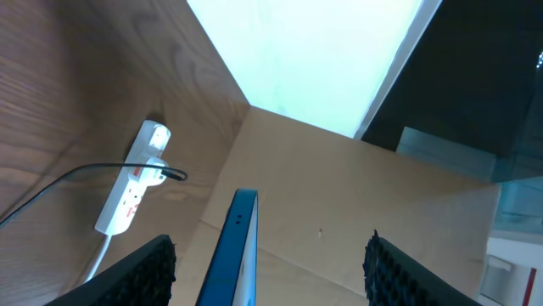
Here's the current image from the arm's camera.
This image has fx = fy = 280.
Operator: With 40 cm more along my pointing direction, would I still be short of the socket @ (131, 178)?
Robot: No
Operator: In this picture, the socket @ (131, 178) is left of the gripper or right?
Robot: Left
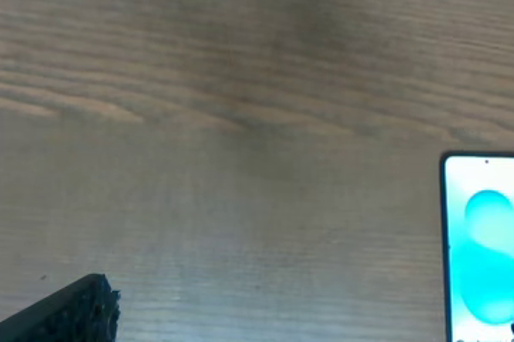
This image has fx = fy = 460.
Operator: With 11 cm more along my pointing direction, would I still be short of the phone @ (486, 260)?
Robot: Yes
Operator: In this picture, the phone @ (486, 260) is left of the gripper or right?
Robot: Right
